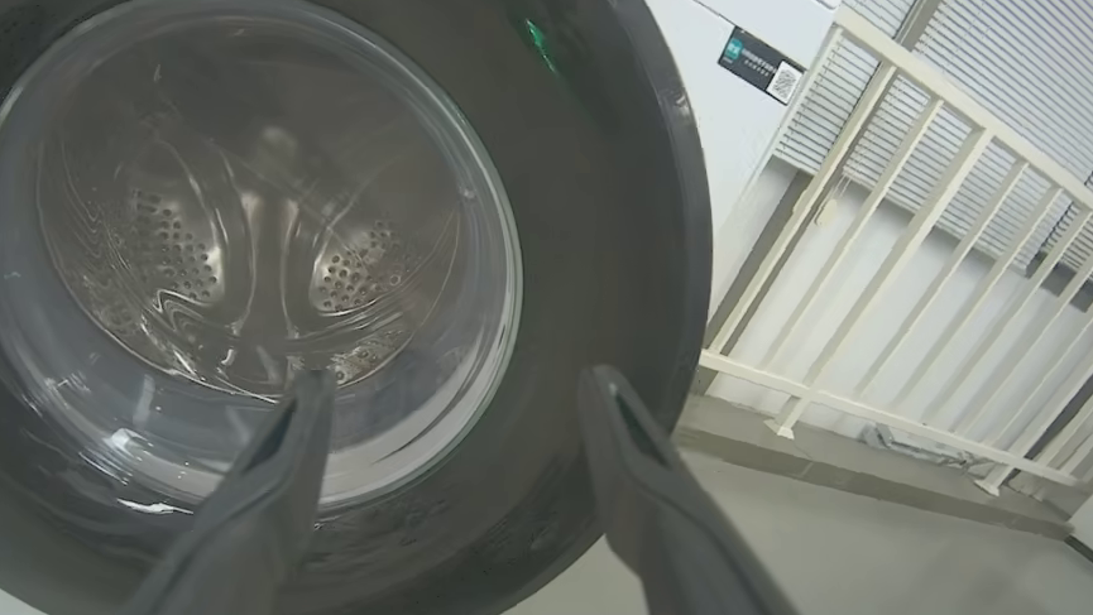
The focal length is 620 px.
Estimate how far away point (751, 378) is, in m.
1.522
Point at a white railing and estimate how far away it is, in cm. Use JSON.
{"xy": [958, 358], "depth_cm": 166.0}
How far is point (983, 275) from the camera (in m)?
1.542
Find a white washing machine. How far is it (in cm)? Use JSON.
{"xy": [48, 212], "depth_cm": 35.4}
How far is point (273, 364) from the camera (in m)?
0.440
